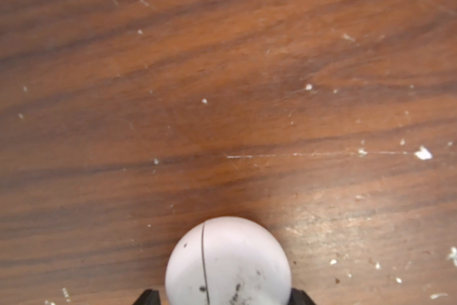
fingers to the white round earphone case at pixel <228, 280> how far ~2.2 cm.
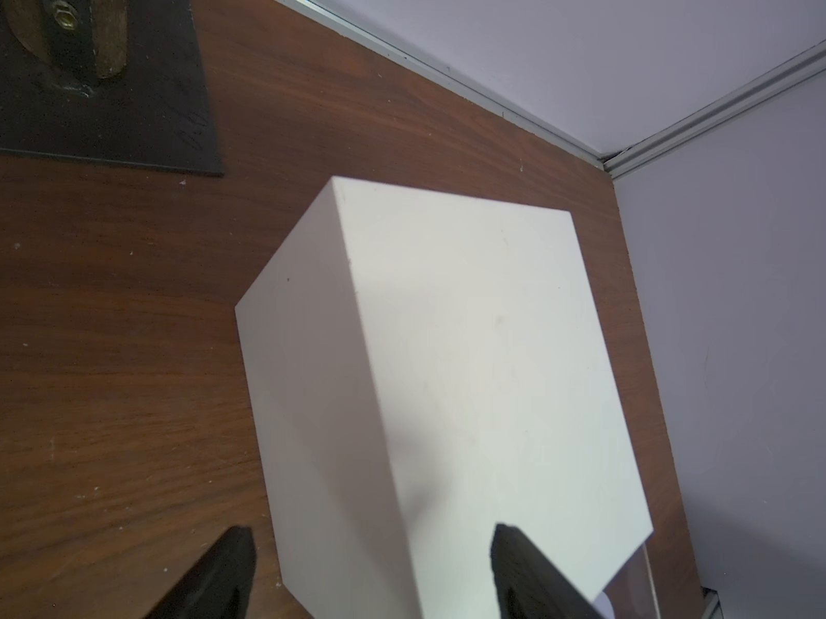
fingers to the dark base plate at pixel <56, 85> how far ~27.1 cm.
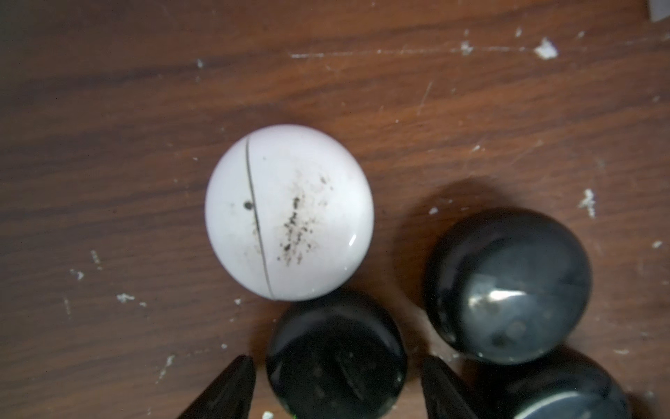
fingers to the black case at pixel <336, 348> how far ~2.5 cm.
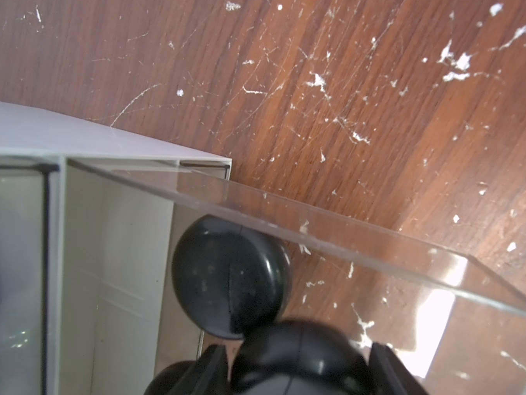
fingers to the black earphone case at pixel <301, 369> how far ~1.3 cm.
